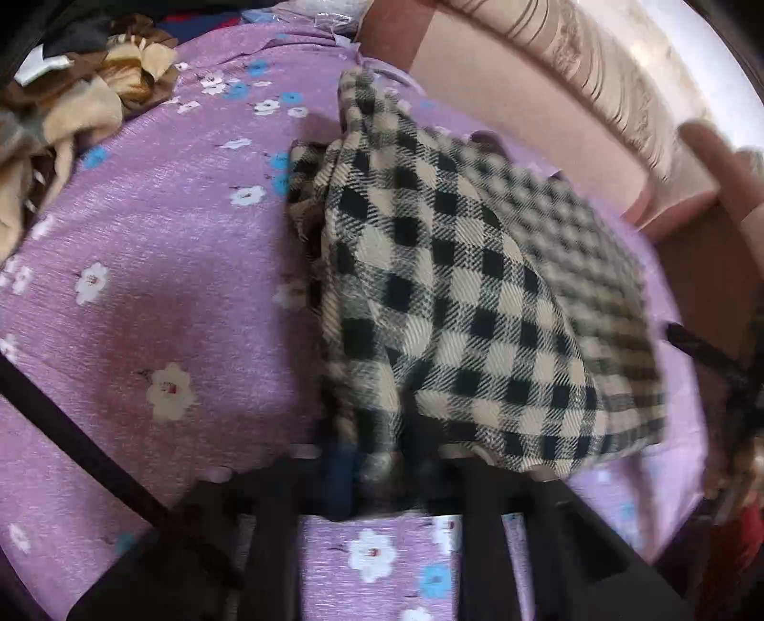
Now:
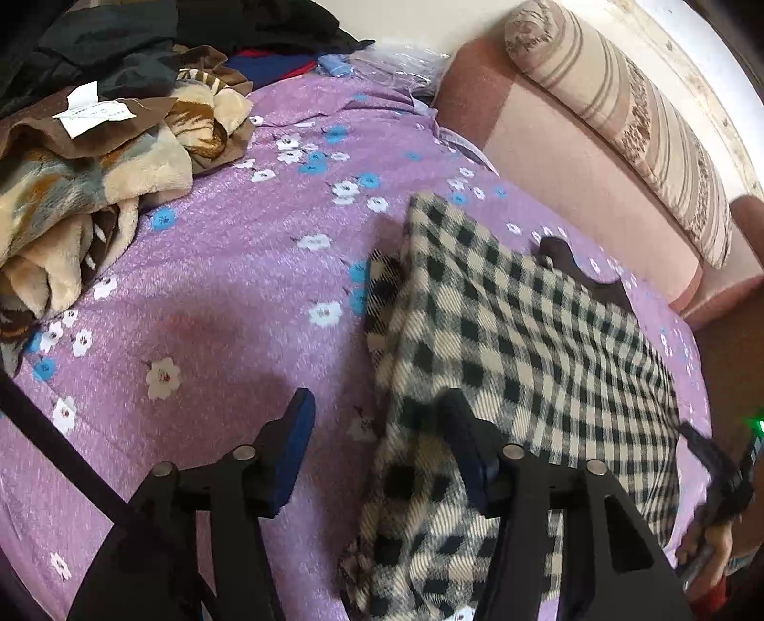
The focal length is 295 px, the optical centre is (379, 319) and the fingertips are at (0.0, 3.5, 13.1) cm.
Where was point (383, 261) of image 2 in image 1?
[304, 145]
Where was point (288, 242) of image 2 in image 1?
[211, 148]
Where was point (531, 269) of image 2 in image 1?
[470, 152]
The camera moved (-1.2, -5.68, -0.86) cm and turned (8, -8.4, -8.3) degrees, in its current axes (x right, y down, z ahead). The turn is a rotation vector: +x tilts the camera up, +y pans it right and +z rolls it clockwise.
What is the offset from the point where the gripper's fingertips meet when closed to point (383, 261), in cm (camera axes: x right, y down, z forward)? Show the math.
Same point in image 1: (304, 145)
Lens distortion: too large to triangulate
Estimated depth ~ 20.5 cm
Right of the camera = (x - centre x) * depth / focal length = (383 - 379) * 20.5 / 295 = 0.3 cm
Down from the camera = (y - centre y) * depth / focal length = (261 - 319) * 20.5 / 295 = -4.0 cm
Offset = (right, down, depth) - fingertips = (0.3, -4.0, 20.5) - (0.0, 3.5, 13.1) = (0.3, -7.5, 7.4) cm
Between the fingers? no
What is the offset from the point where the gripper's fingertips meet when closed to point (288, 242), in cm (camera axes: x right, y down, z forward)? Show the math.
Same point in image 1: (211, 148)
Lens distortion: too large to triangulate
Estimated depth ~ 19.6 cm
Right of the camera ~ -6.4 cm
Down from the camera ~ -5.4 cm
Offset = (right, down, depth) - fingertips = (-6.4, -5.4, 19.6) - (0.0, 3.5, 13.1) = (-6.4, -8.9, 6.5) cm
Between the fingers? no
